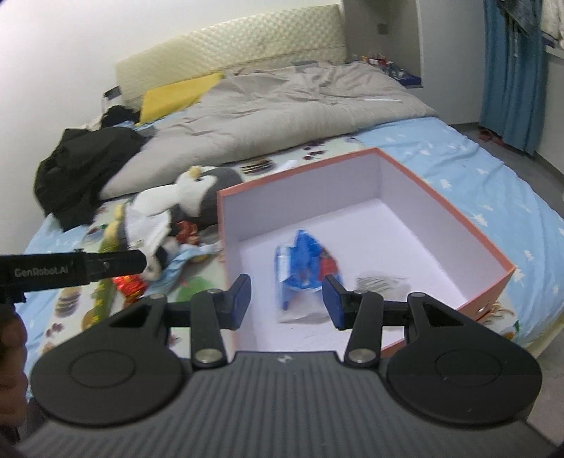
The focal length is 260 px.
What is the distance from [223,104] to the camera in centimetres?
103.1

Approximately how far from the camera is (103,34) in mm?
1317

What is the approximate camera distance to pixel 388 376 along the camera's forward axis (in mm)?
47

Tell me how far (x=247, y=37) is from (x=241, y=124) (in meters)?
1.316

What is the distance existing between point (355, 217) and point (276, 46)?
1697 millimetres

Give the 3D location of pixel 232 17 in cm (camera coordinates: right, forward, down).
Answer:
(-40.1, 149.8, -149.7)

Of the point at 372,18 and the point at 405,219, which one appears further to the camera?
the point at 372,18

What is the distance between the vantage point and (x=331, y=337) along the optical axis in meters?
0.318

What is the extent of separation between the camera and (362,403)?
0.132ft

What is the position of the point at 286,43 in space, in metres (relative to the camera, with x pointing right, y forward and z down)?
(0.003, 1.614, -1.275)

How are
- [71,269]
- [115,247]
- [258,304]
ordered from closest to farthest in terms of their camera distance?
1. [71,269]
2. [258,304]
3. [115,247]

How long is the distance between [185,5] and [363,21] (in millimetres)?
1373

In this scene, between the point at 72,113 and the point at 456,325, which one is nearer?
the point at 456,325

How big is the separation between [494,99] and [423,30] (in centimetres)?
89.0

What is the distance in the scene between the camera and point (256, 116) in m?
0.777

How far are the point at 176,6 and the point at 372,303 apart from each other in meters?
2.238

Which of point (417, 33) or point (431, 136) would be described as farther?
point (417, 33)

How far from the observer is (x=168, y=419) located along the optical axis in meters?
0.034

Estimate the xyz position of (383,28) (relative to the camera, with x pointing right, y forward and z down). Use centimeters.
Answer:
(78.8, 160.1, -153.2)

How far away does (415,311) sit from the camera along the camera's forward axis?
0.074m

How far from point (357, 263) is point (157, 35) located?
213.1 centimetres

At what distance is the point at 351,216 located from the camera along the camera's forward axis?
49.5 centimetres

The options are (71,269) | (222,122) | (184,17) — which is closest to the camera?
(71,269)
